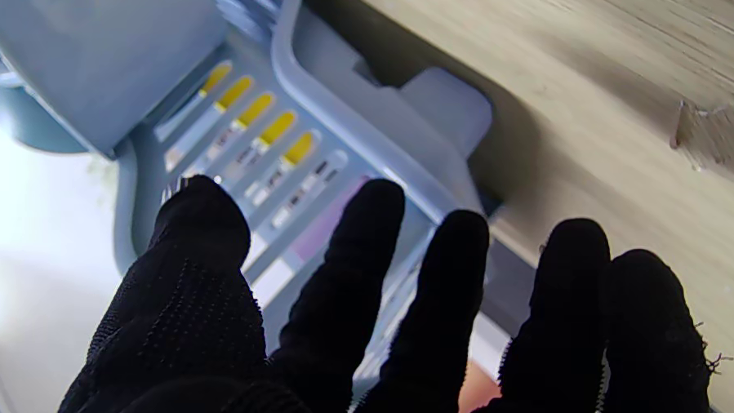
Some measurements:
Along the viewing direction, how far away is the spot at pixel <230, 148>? 25 centimetres
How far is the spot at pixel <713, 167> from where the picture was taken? 15 centimetres
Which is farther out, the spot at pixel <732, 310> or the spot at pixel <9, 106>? the spot at pixel <9, 106>
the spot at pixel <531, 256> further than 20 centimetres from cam yes
